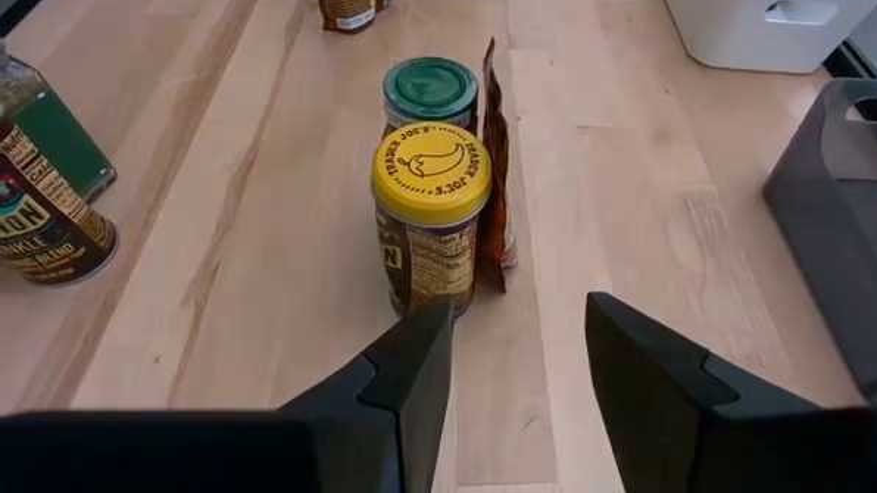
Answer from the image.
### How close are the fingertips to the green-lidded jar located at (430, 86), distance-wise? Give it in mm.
144

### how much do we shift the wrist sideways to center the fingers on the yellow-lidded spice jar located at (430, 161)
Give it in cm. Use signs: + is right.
-2.8

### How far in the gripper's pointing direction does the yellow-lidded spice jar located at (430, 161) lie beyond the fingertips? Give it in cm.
9.1

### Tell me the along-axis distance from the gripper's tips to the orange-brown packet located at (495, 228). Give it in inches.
4.3

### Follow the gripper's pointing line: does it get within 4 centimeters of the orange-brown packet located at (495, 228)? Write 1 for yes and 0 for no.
1

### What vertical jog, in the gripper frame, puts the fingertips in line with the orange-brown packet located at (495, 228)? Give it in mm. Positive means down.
21

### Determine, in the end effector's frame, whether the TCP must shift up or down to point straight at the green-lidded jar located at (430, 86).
up

